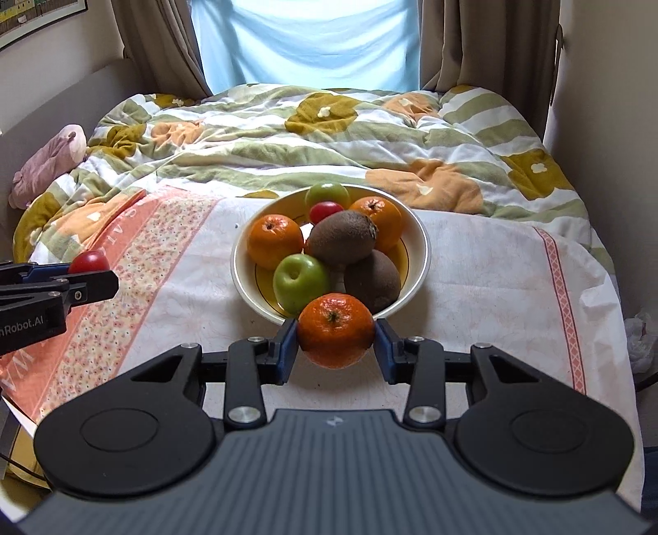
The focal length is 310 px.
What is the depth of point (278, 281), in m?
0.256
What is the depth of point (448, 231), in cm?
35.0
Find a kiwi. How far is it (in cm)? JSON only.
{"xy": [371, 279], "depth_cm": 25.6}
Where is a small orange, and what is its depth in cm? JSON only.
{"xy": [275, 238], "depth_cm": 29.3}
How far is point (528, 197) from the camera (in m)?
0.646
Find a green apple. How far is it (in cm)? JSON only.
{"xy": [300, 281], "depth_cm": 25.0}
